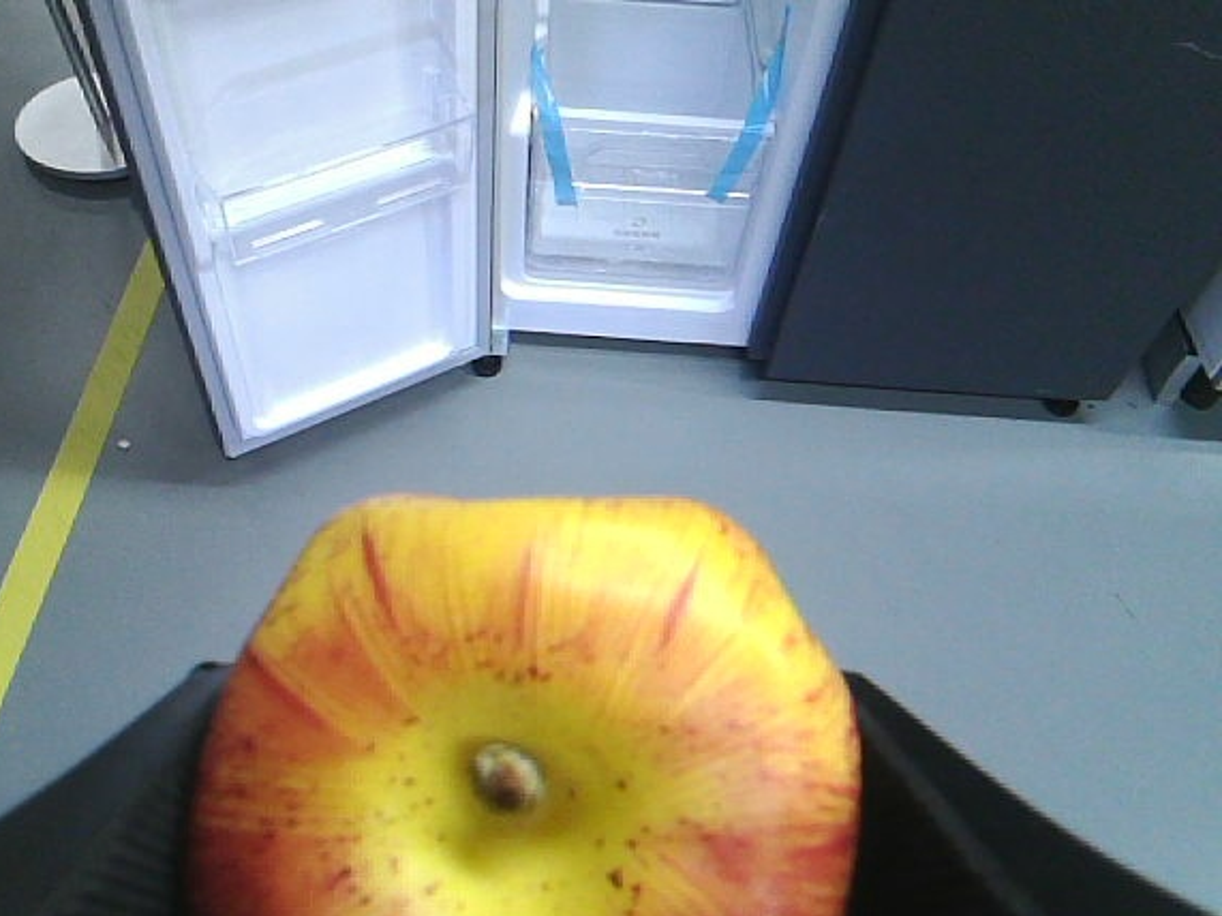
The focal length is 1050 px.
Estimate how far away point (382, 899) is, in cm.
9.2
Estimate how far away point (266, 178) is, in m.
1.036
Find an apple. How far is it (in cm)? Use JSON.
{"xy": [529, 765], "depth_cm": 9.7}
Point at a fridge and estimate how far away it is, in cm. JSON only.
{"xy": [392, 182], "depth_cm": 109.5}
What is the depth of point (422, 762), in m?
0.096
